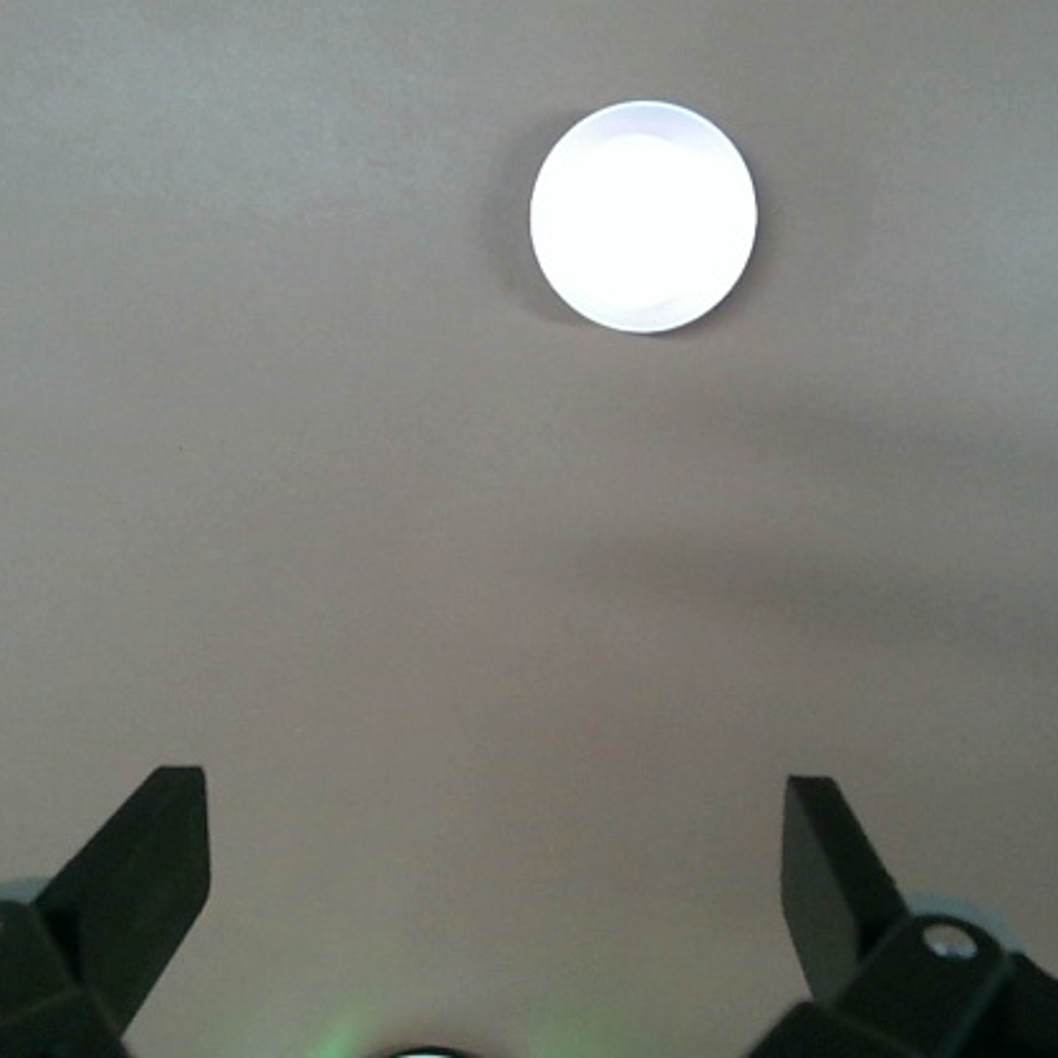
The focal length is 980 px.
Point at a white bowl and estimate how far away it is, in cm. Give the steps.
Location: (642, 213)
Endpoints: (563, 297), (723, 137)
Size in the image = sqrt((723 - 563)^2 + (297 - 137)^2) = 226 px
Real size ≈ 12.5 cm
Depth = focal length * real size / size in the image = 980 * 12.5 / 226 = 54.2 cm
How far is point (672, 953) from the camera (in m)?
0.66
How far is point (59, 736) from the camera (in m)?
0.64
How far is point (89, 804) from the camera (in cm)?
65.2
